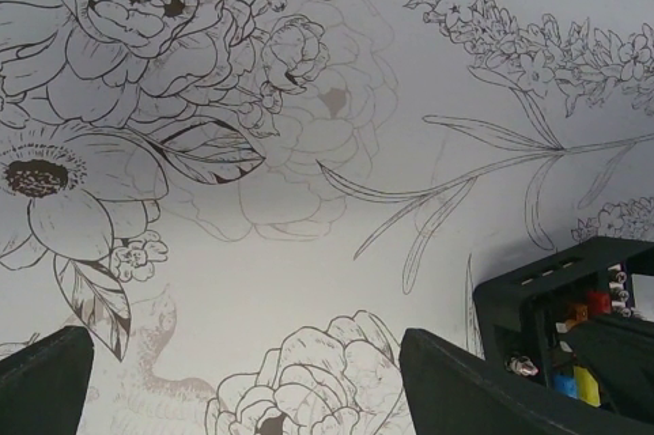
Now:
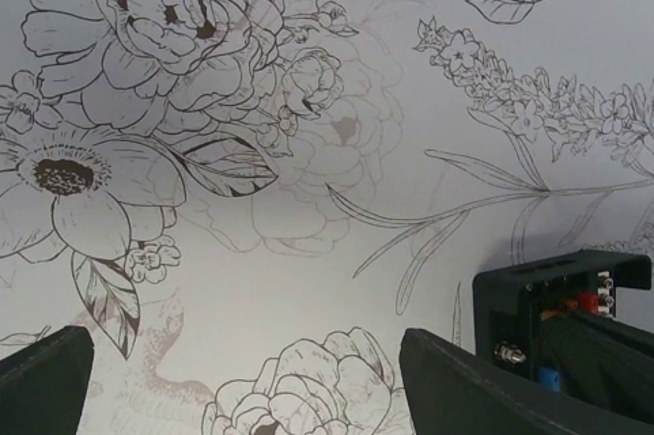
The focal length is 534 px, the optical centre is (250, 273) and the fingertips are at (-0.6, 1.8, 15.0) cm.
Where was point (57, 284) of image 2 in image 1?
[41, 290]
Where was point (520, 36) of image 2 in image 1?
out of view
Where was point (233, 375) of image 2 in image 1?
[233, 370]
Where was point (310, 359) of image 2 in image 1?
[314, 347]
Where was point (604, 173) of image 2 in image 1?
[625, 124]
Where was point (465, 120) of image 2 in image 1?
[466, 79]
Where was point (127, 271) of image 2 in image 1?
[112, 270]
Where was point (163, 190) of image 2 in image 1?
[143, 183]
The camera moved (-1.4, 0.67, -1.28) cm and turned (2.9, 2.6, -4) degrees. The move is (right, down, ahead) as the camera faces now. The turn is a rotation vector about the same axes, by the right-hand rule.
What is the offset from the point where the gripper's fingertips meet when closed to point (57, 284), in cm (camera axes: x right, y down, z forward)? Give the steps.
Same point in image 1: (41, 290)
Lens distortion: small
Corrected for the turn = (41, 290) rotated by (-2.9, -2.6, 4) degrees = (10, 302)
Parallax in x = 10 − 57 = -47 px
Pixels from centre = 10 − 250 = -240 px
Depth = (focal length × move right − pixels from centre × move ahead) ÷ parallax = (534 × (-1.4) − (-240) × (-1.28)) ÷ (-47) = (-747.6 − 307.2) ÷ (-47) = -1054.8 ÷ (-47) = 22.4 cm
Right of the camera = (x − centre x) × depth ÷ focal length = (57 − 250) × 22.4 ÷ 534 = -8.1 cm
Down from the camera = (y − centre y) × depth ÷ focal length = (284 − 273) × 22.4 ÷ 534 = 0.5 cm
Offset = (right, down, depth) − fingertips = (-8.1, 0.5, 22.4) − (-0.6, 1.8, 15.0) = (-7.5, -1.3, 7.4) cm
If I closed now, would that point be between the fingertips? no
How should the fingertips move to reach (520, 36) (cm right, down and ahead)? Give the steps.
Same point in image 1: out of view, so can't triangulate
Depth by eye ≈ 27.2 cm
Right of the camera ≈ 13.9 cm
Down from the camera ≈ -12.3 cm
Offset = (right, down, depth) − fingertips = (13.9, -12.3, 27.2) − (-0.6, 1.8, 15.0) = (14.5, -14.1, 12.2) cm
If I closed now, would that point be between the fingertips? no
